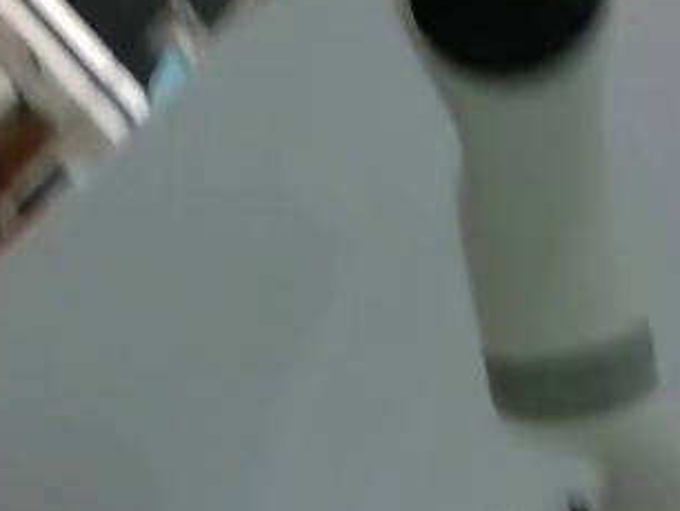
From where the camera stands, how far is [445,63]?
13.93 inches

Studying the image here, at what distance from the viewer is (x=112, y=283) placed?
0.704m

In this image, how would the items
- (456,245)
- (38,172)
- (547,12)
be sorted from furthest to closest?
(38,172), (456,245), (547,12)

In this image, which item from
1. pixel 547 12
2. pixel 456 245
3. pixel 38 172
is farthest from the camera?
pixel 38 172

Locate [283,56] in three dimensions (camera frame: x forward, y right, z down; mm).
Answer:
(696, -29, -101)

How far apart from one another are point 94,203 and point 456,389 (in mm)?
212

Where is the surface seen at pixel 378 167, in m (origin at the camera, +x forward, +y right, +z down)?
(0.691, 0.020, -0.045)

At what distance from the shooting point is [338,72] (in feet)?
2.274

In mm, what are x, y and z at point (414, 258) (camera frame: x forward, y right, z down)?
(690, 38, 2)

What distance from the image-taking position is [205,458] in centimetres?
70.0

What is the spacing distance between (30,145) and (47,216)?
34.59 inches

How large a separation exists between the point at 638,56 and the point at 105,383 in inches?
12.52

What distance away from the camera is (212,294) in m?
0.699

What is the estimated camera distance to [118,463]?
704 mm

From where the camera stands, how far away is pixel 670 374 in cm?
68.1

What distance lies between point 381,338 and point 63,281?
6.70 inches

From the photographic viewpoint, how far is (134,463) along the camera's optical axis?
0.703m

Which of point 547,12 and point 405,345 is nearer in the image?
point 547,12

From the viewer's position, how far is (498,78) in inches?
13.80

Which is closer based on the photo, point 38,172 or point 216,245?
point 216,245

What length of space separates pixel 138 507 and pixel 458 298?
202mm

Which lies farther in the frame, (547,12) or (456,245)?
(456,245)
